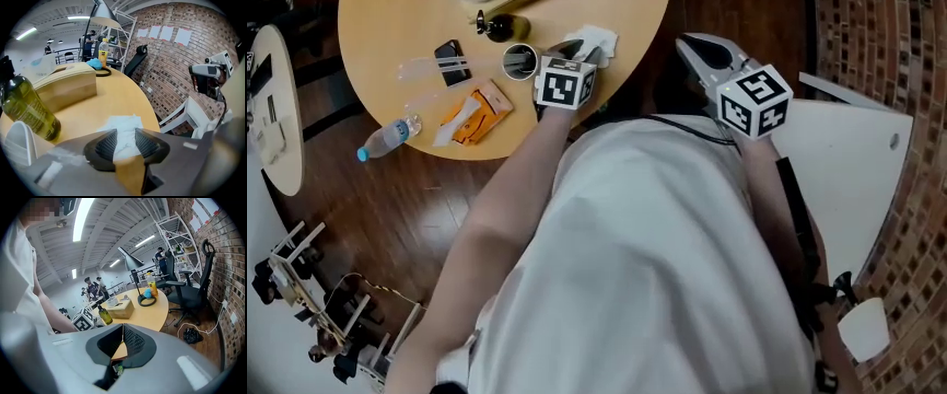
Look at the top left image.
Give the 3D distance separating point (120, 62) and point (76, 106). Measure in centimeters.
192.9

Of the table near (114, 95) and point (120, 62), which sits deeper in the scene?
point (120, 62)

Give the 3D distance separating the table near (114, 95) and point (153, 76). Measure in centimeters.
109.5

